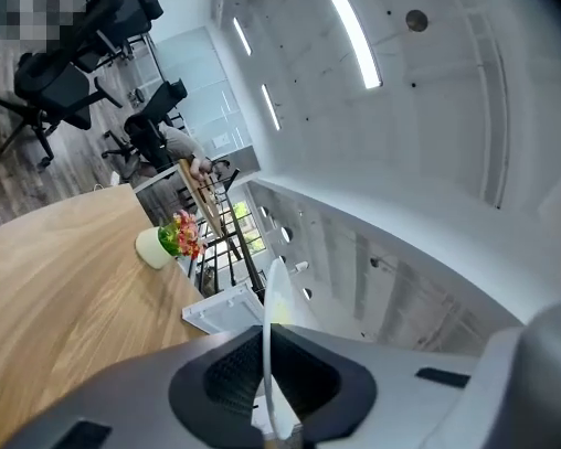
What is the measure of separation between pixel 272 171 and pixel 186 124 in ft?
9.63

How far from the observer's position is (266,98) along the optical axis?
374.3 cm

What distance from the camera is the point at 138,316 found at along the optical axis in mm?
268

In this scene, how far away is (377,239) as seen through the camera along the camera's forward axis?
1473mm

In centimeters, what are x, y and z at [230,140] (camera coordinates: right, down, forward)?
(-145.5, -256.1, 467.8)

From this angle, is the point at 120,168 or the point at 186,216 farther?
the point at 120,168

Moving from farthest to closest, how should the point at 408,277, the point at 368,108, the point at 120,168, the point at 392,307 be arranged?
1. the point at 392,307
2. the point at 408,277
3. the point at 368,108
4. the point at 120,168

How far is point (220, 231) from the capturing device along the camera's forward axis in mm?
2022

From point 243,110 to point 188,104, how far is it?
159.6cm

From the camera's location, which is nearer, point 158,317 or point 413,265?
point 158,317

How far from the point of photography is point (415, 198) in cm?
175.0

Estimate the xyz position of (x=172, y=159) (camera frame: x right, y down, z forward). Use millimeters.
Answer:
(-1202, -777, 1640)

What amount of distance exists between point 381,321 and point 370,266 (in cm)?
187.4

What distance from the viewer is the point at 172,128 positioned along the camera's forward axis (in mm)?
1575

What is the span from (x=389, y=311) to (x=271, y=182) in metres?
4.61

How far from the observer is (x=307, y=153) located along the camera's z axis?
4.88 m

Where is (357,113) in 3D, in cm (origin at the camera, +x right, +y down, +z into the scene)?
(141.5, -204.1, 270.2)

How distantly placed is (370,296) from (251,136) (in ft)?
19.82

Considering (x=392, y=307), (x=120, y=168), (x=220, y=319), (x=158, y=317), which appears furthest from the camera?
(x=392, y=307)

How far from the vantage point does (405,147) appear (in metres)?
2.17

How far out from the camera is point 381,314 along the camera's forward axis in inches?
162.84

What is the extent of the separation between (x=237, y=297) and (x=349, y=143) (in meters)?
3.73

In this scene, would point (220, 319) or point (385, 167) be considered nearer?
point (220, 319)
